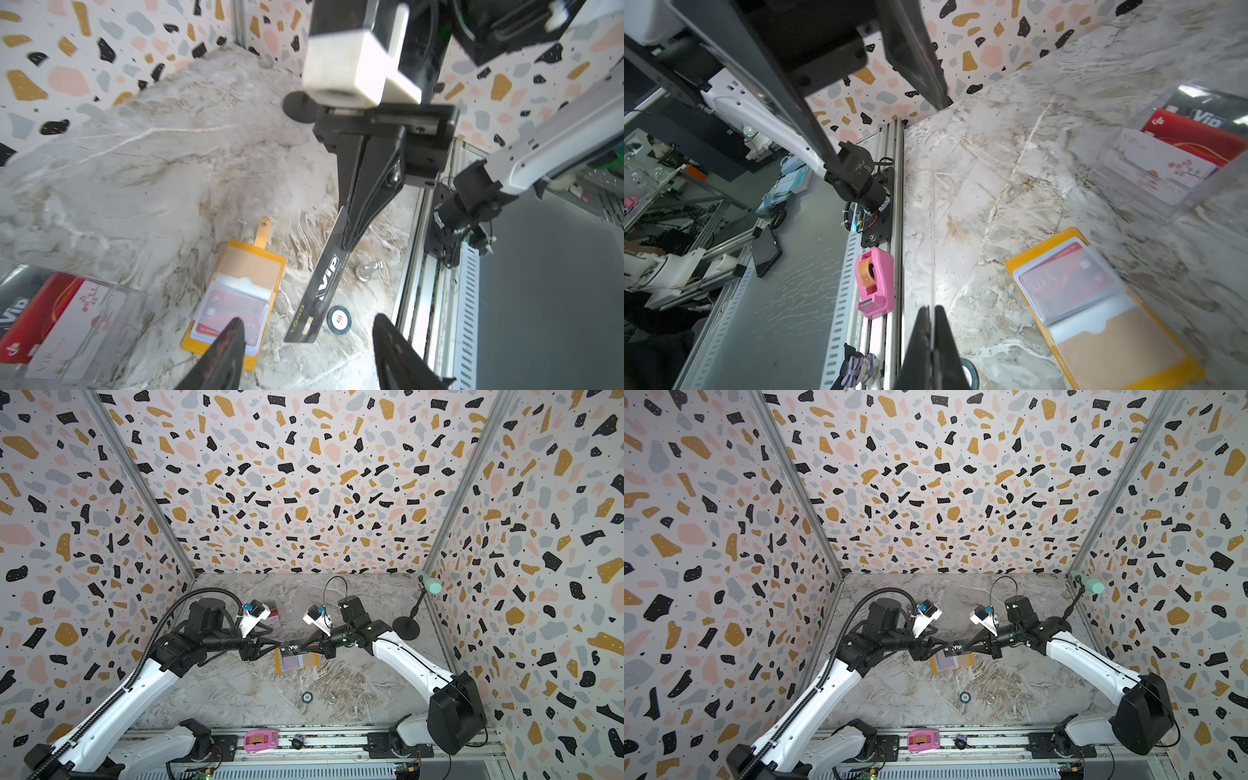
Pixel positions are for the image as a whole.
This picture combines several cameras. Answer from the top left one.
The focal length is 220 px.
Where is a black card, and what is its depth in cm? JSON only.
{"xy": [323, 287], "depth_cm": 15.2}
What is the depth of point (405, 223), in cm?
48.1
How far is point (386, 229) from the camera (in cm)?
46.3
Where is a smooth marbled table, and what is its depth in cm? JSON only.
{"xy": [152, 161], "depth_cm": 43.7}
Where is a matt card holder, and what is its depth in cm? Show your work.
Location: (251, 260)
Edges: (211, 279), (275, 299)
Size in the image = sqrt((275 - 211)**2 + (299 - 279)**2) = 67 px
True size ~ 10.2 cm
Distance = focal length * true size / size in the image = 220 * 10.2 / 67 = 33.5 cm
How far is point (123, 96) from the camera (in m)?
0.520
